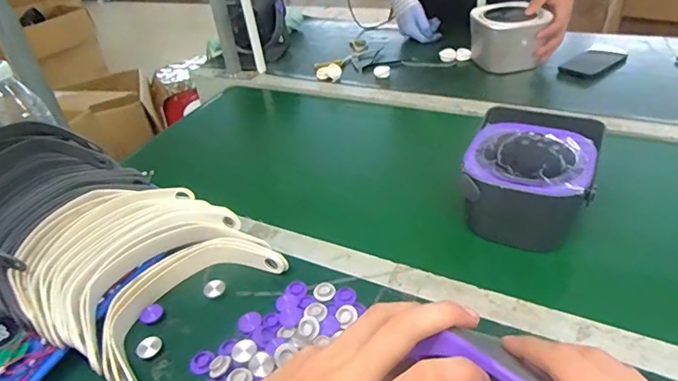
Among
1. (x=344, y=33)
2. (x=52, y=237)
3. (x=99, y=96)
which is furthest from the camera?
(x=344, y=33)

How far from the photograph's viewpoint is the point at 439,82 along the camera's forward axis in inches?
38.71

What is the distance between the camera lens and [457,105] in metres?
0.87

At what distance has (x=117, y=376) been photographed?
45.8cm

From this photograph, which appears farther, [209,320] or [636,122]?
[636,122]

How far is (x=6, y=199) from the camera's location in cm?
60.1

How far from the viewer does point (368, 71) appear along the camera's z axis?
40.02 inches

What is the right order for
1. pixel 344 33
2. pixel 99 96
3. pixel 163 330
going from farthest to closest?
pixel 344 33 > pixel 99 96 > pixel 163 330

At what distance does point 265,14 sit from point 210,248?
2.340 ft

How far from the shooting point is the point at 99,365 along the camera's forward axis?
45.4cm

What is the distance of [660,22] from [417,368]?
6.424ft

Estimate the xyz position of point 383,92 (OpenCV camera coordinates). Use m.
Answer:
(0.094, -0.206, 0.958)

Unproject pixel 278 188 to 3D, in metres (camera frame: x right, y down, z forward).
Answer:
(-0.132, -0.005, 1.007)

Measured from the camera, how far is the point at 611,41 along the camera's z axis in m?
0.95

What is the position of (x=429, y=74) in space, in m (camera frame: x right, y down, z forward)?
(0.199, -0.254, 0.999)

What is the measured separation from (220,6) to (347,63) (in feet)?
1.02

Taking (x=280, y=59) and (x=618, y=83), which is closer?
(x=618, y=83)

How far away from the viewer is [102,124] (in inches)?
65.78

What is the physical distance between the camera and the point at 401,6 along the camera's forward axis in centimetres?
106.7

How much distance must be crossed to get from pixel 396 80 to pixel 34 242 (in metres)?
0.71

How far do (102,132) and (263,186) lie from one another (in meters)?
1.03

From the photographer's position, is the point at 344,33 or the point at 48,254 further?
the point at 344,33

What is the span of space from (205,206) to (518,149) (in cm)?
40.5
